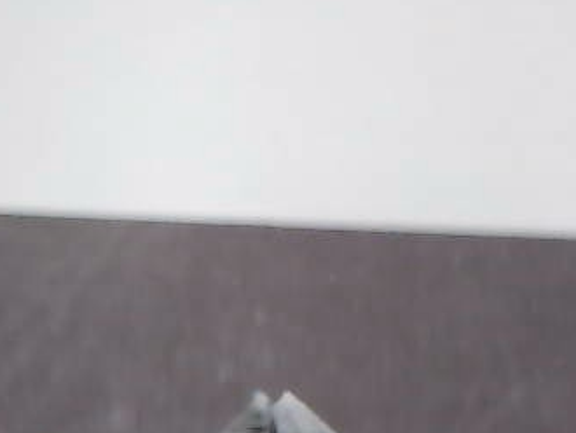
The actual distance between pixel (315, 2) and pixel (374, 37) is close to 6.3 cm.
The picture puts pixel (149, 348) at a depth of 59.8 cm.
In this image, the depth of pixel (315, 2) is roughly 72.5 cm.
